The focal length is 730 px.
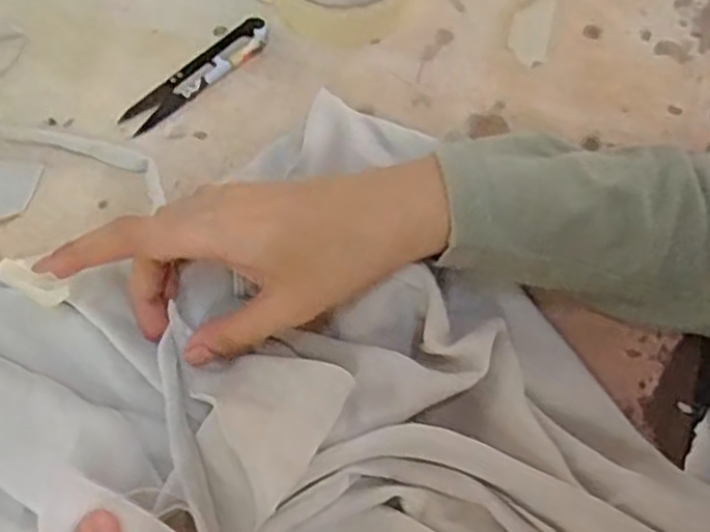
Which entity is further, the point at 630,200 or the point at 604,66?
the point at 604,66

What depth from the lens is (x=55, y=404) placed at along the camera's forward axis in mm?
312

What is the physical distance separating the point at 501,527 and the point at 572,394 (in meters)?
0.073

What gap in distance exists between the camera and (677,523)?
0.285 metres

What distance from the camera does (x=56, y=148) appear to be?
0.403 metres

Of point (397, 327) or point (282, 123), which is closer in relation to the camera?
point (397, 327)

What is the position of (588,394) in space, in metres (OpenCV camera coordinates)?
(0.103, 0.057, 0.332)

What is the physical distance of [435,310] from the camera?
32.8 cm

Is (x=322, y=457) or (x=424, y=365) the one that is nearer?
(x=322, y=457)

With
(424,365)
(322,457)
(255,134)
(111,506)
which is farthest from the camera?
(255,134)

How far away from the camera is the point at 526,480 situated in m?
0.292

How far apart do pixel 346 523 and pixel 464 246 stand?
0.396ft

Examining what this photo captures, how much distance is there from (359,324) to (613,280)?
0.115m

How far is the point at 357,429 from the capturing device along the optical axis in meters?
0.300

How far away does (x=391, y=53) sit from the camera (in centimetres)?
43.8

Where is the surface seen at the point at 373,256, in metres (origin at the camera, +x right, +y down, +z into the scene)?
(0.008, -0.004, 0.310)

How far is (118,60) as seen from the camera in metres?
0.434

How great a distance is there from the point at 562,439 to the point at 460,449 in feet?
0.143

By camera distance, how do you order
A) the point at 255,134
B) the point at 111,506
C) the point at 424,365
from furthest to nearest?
1. the point at 255,134
2. the point at 424,365
3. the point at 111,506

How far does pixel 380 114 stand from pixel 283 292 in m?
0.151

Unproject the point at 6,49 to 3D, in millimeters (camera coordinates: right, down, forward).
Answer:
(-215, -134, 439)

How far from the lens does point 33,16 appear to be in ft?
1.478

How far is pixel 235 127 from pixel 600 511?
26.9cm
